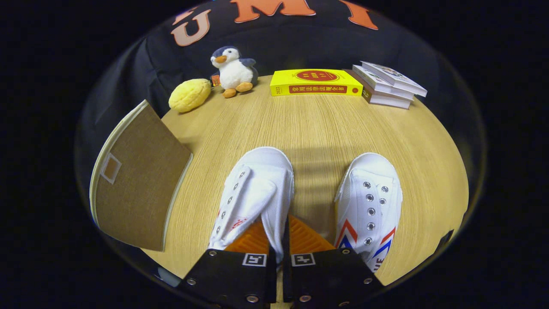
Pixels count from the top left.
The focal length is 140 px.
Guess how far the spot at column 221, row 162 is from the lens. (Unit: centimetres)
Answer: I'd estimate 24.1 cm.
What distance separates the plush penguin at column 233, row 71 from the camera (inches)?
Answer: Its depth is about 13.6 in.
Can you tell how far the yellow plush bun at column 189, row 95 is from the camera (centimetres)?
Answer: Maybe 35.6 cm.
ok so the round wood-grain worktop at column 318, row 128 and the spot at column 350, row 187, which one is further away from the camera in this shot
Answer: The round wood-grain worktop at column 318, row 128.
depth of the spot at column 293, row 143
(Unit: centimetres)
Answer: About 24.5 cm.
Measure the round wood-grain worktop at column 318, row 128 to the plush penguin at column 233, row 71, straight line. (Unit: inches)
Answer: Straight line: 13.7 in.
